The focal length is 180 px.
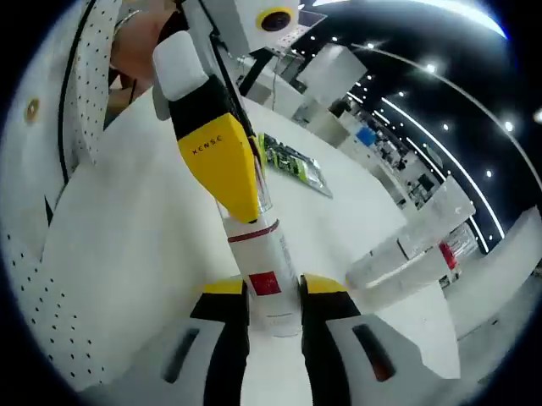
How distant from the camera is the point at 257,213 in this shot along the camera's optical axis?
8.3 centimetres

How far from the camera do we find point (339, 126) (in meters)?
3.488

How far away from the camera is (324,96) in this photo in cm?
426.1

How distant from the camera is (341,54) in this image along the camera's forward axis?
334.2 centimetres

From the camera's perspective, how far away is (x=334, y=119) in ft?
11.088

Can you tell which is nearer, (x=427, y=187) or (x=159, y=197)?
(x=159, y=197)

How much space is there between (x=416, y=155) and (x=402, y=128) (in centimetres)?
100.7

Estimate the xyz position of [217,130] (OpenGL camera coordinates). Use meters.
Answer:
(-0.023, 0.028, -0.067)

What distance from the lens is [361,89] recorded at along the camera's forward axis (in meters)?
4.555

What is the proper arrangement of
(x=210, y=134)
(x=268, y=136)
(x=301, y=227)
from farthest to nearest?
(x=268, y=136)
(x=301, y=227)
(x=210, y=134)

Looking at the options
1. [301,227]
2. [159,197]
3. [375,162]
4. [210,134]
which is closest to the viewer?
[210,134]

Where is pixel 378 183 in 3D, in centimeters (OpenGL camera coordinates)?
(64.2, 9.4, -96.4)

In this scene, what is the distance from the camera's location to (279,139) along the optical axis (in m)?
0.425

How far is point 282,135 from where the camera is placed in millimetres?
455

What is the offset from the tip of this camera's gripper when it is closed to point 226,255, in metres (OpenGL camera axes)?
(-0.055, 0.003, -0.029)

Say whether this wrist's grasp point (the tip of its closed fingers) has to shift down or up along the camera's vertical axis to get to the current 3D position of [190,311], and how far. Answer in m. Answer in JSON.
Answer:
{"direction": "down", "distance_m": 0.029}

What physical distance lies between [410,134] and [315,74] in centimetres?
368.1

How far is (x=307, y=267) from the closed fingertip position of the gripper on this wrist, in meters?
0.086

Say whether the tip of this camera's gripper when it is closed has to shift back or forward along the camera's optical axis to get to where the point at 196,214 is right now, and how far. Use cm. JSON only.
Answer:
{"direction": "forward", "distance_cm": 3.8}

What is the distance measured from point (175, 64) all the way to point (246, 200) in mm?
73

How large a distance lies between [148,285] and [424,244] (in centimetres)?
28.2

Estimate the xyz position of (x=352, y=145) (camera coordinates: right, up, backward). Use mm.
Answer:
(1358, 940, -2796)

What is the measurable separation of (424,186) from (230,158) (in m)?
5.912

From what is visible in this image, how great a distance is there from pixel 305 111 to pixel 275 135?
14.785ft

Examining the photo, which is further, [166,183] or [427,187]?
[427,187]

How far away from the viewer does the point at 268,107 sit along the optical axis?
75.82 inches

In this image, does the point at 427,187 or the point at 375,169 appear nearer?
the point at 375,169
